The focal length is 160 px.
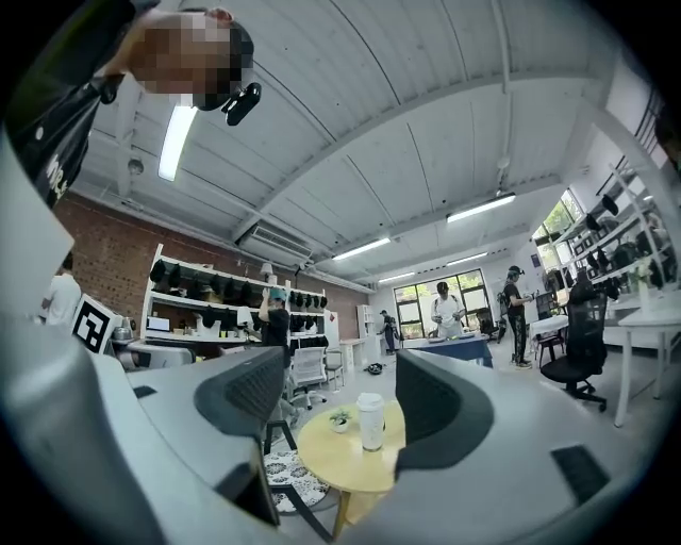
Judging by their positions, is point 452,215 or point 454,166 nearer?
point 454,166

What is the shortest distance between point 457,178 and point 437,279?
4.318 m

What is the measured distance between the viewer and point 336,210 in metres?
2.563

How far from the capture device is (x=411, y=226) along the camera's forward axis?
283.4 cm

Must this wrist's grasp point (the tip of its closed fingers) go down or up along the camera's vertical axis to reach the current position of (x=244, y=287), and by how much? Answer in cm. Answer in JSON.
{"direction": "down", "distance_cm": 21.3}

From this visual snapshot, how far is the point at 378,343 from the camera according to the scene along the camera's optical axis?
514.1cm

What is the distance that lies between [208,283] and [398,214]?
322.4cm

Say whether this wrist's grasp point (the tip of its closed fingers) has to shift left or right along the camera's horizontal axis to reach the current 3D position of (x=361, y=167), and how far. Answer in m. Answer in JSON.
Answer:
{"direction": "right", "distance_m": 0.276}

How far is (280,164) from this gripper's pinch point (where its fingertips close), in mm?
2163

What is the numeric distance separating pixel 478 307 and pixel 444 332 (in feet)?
12.313

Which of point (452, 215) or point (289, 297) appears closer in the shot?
point (452, 215)

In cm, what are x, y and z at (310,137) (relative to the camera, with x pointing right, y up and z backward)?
(-30.9, 138.2, -140.6)

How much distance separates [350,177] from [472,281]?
18.060ft

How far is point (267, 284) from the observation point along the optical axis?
2.496 meters

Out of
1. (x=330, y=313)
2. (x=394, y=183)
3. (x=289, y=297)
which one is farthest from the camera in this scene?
(x=330, y=313)

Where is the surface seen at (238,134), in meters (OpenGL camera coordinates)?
(-1.043, 1.401, -1.220)

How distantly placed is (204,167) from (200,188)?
41.4 centimetres

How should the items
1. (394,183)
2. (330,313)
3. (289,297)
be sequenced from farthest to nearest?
(330,313)
(289,297)
(394,183)

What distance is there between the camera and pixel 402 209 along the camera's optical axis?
259.1 centimetres

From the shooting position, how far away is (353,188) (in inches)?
84.54

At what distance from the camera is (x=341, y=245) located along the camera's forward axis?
12.108 feet

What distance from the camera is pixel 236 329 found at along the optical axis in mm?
1976

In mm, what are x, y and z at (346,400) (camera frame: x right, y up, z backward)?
(106, -2084, -2162)

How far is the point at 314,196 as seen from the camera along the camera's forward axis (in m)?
2.232

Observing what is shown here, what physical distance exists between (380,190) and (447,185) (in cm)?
106.5

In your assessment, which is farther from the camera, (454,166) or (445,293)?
(445,293)

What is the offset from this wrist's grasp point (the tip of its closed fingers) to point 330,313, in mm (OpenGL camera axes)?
(-211, -973, -3609)
